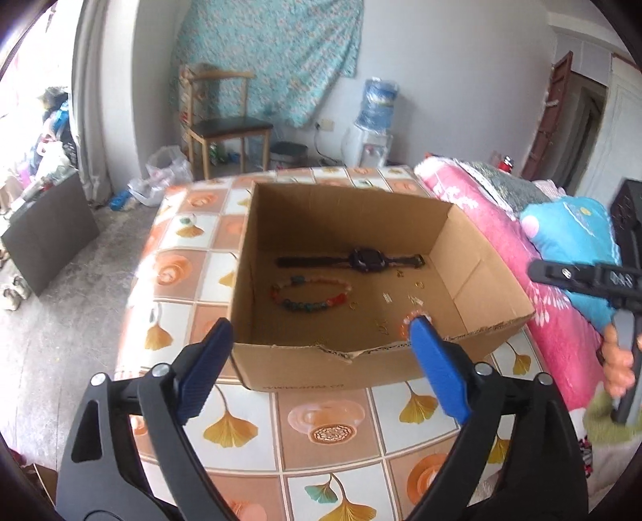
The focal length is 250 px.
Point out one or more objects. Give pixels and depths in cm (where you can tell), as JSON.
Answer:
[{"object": "orange-pink bracelet", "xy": [403, 327]}, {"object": "multicolour bead bracelet", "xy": [309, 307]}, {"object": "tiled ginkgo-leaf cloth", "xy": [321, 433], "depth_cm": 19.1}, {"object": "black watch", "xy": [367, 259], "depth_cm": 36.0}, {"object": "water dispenser", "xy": [371, 144]}, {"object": "open cardboard box", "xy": [349, 363], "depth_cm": 16.5}]

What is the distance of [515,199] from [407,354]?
2.362ft

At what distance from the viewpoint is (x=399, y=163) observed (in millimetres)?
2064

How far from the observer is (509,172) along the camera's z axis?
39.75 inches

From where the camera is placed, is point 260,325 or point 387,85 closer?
point 260,325

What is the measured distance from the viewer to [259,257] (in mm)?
349

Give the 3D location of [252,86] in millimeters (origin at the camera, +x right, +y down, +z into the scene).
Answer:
(-505, -1222, 1430)

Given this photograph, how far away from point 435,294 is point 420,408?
0.182m

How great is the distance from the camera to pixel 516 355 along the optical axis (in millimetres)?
266

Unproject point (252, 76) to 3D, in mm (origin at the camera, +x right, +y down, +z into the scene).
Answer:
(-417, -1073, 1147)

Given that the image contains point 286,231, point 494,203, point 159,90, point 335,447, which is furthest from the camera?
point 159,90

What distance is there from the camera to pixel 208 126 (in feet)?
3.616

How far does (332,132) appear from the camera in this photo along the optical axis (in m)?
1.801

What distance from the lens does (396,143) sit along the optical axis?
1.932m

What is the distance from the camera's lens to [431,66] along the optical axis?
1433 mm

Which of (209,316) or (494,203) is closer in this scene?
(209,316)

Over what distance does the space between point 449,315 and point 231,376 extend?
30.1cm

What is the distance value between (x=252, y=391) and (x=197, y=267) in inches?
7.67
